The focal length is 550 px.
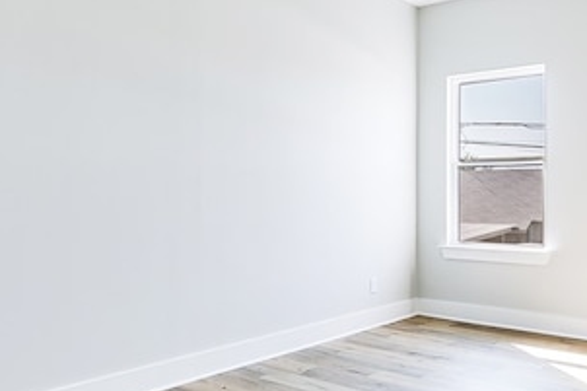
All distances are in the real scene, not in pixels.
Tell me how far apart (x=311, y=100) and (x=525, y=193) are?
72.9 inches

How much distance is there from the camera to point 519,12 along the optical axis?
13.4 ft

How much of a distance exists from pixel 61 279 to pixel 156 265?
1.54 feet

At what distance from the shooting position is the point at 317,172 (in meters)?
3.96

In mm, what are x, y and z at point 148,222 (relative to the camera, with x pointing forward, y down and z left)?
(3095, 141, 718)

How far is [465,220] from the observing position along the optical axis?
462 cm

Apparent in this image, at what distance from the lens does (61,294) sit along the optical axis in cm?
280

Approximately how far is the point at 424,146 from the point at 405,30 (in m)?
1.02

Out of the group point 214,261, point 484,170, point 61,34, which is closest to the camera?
point 61,34

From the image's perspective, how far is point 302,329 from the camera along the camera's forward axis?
382 cm

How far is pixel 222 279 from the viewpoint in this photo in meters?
3.41

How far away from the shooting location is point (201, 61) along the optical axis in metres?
3.31

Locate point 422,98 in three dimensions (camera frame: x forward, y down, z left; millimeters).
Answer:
(4783, -866, -1166)

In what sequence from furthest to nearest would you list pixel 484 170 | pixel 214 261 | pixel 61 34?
1. pixel 484 170
2. pixel 214 261
3. pixel 61 34

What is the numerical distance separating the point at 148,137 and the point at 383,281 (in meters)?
2.26

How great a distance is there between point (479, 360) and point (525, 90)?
2.21 m

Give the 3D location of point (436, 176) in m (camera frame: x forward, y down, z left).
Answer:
(4.68, -0.17, -1.26)

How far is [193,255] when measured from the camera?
3.28 metres

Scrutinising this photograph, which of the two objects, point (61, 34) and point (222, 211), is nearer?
point (61, 34)

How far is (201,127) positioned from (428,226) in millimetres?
2296

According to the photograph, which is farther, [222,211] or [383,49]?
[383,49]

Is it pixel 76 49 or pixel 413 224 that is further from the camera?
pixel 413 224

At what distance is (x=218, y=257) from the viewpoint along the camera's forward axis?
3393mm
